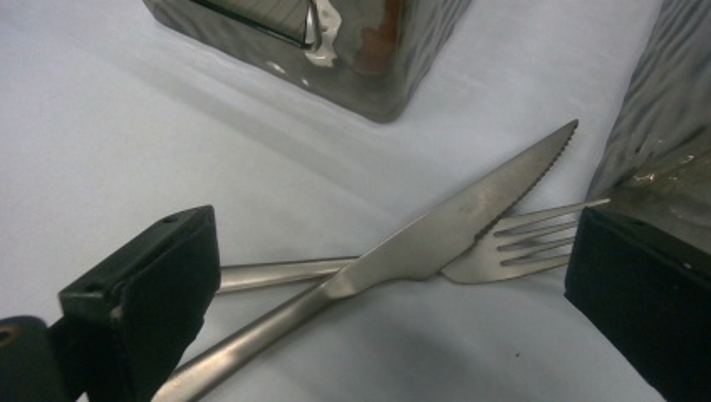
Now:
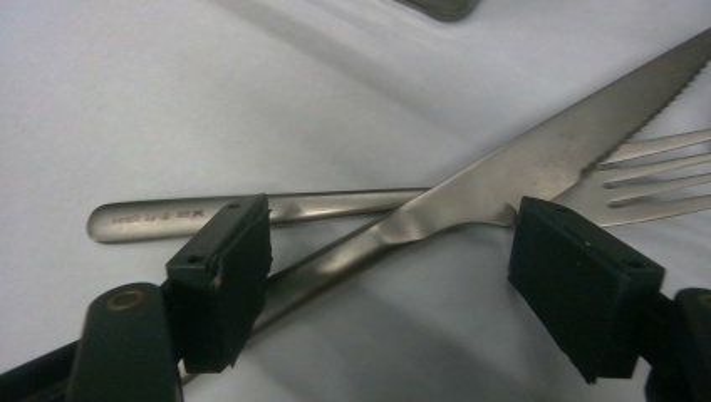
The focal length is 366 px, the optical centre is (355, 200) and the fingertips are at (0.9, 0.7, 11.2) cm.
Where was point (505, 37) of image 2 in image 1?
[425, 134]
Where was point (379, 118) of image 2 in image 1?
[329, 199]
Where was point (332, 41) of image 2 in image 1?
[294, 140]
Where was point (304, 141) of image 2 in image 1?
[271, 220]
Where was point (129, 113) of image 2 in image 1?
[132, 201]
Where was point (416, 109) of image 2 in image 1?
[357, 192]
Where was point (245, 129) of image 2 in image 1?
[225, 212]
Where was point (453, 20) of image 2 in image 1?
[386, 122]
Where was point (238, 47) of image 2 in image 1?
[220, 146]
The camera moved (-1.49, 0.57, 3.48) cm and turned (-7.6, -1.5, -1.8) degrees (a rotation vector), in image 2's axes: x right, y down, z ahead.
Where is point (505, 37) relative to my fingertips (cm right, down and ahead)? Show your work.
In image 1: (425, 134)
Lens distortion: small
With the camera's turn undone = (425, 134) rotated by (7.6, 1.5, 1.8) degrees = (440, 84)
Disparity in x = 440 - 505 = -65 px
Pixels from centre = 440 - 355 = 85 px
Depth = (focal length * move right - pixels from centre * move ahead) / disparity = (366 * (-1.49) - 85 * 3.48) / (-65) = (-545.34 - 295.8) / (-65) = -841.14 / (-65) = 12.9 cm
Right of the camera = (x - centre x) * depth / focal length = (505 - 355) * 12.9 / 366 = 5.3 cm
Down from the camera = (y - centre y) * depth / focal length = (37 - 200) * 12.9 / 366 = -5.7 cm
Offset = (right, down, depth) - fingertips = (5.3, -5.7, 12.9) - (0.9, 0.7, 11.2) = (4.4, -6.4, 1.7) cm
Between the fingers? no
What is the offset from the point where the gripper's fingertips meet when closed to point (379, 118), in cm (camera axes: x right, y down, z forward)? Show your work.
In image 1: (329, 199)
Lens distortion: small
With the camera's turn undone = (329, 199) rotated by (7.6, 1.5, 1.8) degrees = (339, 150)
Disparity in x = 339 - 379 = -40 px
Pixels from centre = 339 - 355 = -16 px
Depth = (focal length * move right - pixels from centre * move ahead) / disparity = (366 * (-1.49) - (-16) * 3.48) / (-40) = (-545.34 - (-55.68)) / (-40) = -489.66 / (-40) = 12.2 cm
Right of the camera = (x - centre x) * depth / focal length = (379 - 355) * 12.2 / 366 = 0.8 cm
Down from the camera = (y - centre y) * depth / focal length = (118 - 200) * 12.2 / 366 = -2.7 cm
Offset = (right, down, depth) - fingertips = (0.8, -2.7, 12.2) - (0.9, 0.7, 11.2) = (-0.1, -3.4, 1.0) cm
Between the fingers? no
